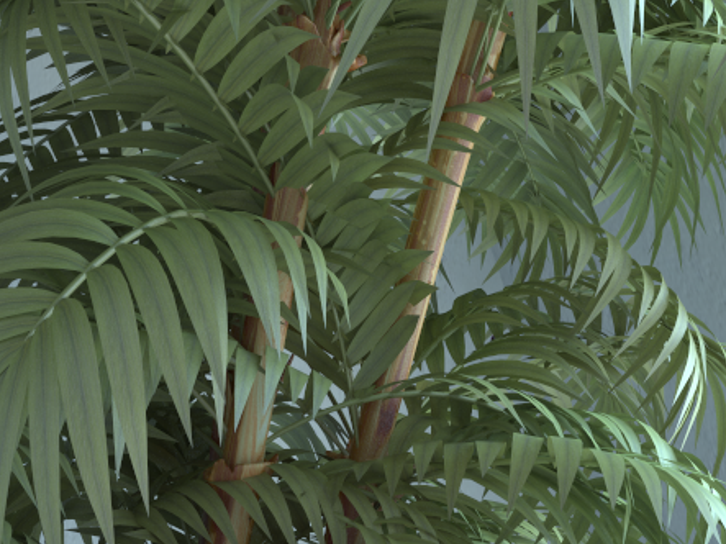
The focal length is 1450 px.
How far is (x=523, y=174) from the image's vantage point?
3.82 ft

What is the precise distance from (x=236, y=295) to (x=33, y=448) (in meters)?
0.29

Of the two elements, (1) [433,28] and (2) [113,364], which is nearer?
(2) [113,364]

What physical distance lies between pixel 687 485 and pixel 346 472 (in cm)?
22

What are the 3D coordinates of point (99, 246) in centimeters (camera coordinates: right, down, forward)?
(-17, -2, 99)

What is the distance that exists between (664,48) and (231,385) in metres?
0.37

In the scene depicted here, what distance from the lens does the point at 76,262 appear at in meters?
0.66

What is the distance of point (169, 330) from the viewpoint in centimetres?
64

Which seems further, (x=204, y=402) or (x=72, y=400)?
(x=204, y=402)

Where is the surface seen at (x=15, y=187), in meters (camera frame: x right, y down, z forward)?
(-0.22, -0.05, 0.97)

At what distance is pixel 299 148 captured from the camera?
2.73 ft

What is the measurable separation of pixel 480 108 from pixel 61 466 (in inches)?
12.8

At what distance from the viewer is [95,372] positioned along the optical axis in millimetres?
616

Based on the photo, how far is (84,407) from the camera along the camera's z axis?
61cm

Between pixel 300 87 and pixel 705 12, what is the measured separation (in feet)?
0.91

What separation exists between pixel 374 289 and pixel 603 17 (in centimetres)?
30

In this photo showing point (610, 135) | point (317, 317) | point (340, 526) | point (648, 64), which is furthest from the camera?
point (610, 135)

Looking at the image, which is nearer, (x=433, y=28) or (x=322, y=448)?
(x=433, y=28)

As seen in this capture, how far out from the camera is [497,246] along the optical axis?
2334 millimetres

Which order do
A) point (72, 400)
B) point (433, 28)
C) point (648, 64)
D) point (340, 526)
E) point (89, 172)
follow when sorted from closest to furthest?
point (72, 400)
point (648, 64)
point (89, 172)
point (340, 526)
point (433, 28)

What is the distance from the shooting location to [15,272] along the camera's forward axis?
785 millimetres

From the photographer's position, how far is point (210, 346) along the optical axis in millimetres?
644

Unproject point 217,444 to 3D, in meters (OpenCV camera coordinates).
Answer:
(-0.09, 0.11, 0.91)
